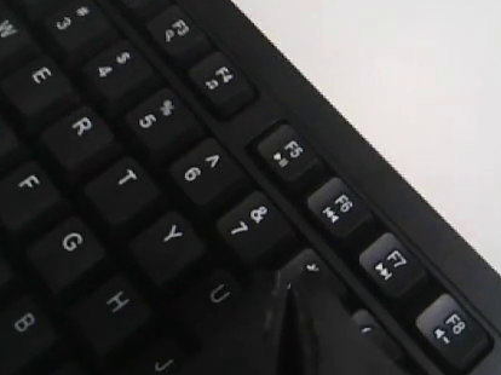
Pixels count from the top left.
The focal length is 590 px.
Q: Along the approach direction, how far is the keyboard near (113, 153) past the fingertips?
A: 4.5 cm
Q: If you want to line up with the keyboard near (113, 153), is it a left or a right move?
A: left
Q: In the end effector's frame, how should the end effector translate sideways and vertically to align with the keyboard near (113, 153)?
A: left by 4.4 cm, then up by 2.6 cm
